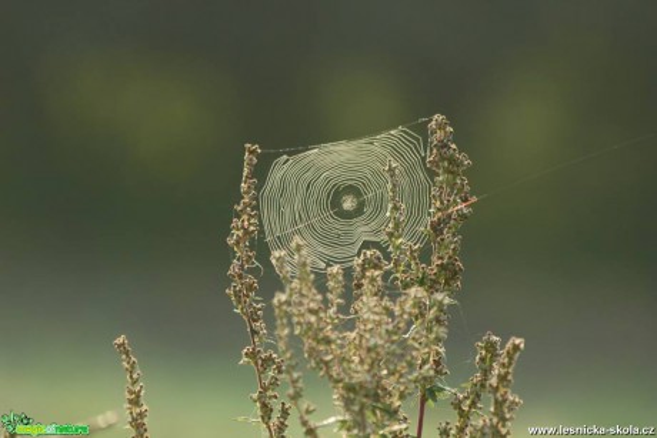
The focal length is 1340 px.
<question>Is the spot at (443, 274) or is the spot at (350, 207) the farther one from the camera?</question>
<answer>The spot at (350, 207).</answer>
<question>i need the depth for the web spiral thread
(Unit: cm)</question>
<answer>73.8 centimetres.</answer>
<question>Estimate depth: the spot at (339, 374). (Unit: cm)</question>
<answer>45.6 centimetres.</answer>
